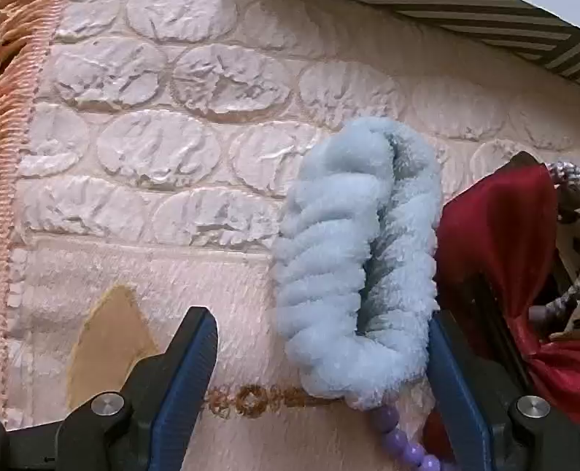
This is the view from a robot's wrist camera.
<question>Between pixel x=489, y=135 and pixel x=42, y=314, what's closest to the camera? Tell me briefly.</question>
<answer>Pixel x=42, y=314 is closest.</answer>
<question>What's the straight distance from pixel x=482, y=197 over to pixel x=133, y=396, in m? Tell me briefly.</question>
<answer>Straight line: 0.109 m.</answer>
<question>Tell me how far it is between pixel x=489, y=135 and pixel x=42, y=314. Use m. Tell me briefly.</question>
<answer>approx 0.182 m</answer>
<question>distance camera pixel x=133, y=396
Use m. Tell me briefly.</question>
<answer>Looks like 0.084 m.</answer>
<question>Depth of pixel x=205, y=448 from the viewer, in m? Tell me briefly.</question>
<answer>I'd say 0.134 m.</answer>
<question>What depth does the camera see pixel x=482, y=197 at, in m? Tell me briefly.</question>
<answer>Roughly 0.127 m from the viewpoint.</answer>
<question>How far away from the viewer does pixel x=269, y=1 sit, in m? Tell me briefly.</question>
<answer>It's about 0.161 m away.</answer>
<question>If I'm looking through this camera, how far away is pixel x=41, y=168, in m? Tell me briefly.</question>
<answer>Roughly 0.137 m.</answer>
